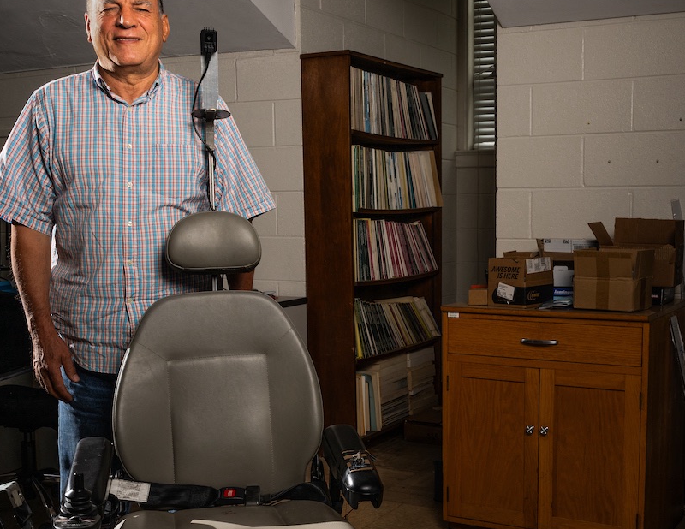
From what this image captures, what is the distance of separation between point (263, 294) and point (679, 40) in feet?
6.83

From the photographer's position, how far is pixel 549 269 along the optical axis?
3.18m

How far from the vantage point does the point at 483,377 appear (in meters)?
3.07

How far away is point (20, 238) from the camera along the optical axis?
2.22 m

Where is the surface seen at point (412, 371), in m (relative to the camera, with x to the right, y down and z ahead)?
(0.34, 0.53, 4.70)

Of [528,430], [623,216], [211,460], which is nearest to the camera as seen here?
[211,460]

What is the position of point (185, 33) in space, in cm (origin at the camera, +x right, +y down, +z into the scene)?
(-70, -102, 435)

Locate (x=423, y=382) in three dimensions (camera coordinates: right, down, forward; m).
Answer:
(0.41, 0.60, 4.84)

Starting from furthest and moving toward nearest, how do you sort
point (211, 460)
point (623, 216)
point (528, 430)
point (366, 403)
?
point (366, 403) → point (623, 216) → point (528, 430) → point (211, 460)

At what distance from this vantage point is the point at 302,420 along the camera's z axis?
200cm

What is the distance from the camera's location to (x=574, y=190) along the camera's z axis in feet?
11.8

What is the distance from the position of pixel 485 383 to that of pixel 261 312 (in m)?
1.25

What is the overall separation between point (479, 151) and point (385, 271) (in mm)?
1196

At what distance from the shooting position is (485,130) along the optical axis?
558cm

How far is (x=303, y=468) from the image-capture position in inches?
79.5

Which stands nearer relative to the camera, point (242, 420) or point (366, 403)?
point (242, 420)

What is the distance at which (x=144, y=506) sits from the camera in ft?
6.35

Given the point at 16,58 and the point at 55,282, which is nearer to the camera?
the point at 55,282

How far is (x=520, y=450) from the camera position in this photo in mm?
3006

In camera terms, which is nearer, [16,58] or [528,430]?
[528,430]

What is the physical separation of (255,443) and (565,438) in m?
1.29

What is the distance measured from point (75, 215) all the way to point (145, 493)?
0.67 metres

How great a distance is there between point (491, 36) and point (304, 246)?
2106 millimetres
